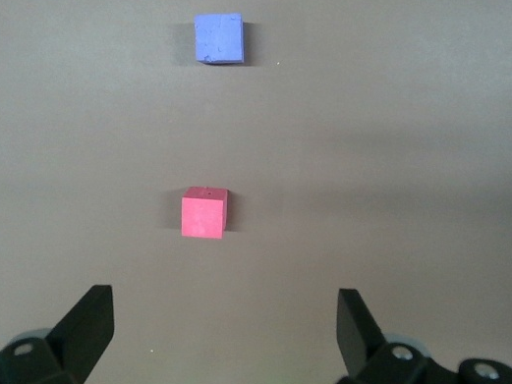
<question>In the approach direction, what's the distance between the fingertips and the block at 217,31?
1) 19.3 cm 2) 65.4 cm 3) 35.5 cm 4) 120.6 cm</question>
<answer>3) 35.5 cm</answer>
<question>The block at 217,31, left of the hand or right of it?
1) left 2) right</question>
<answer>1) left</answer>
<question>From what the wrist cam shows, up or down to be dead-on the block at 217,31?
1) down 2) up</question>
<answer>2) up</answer>
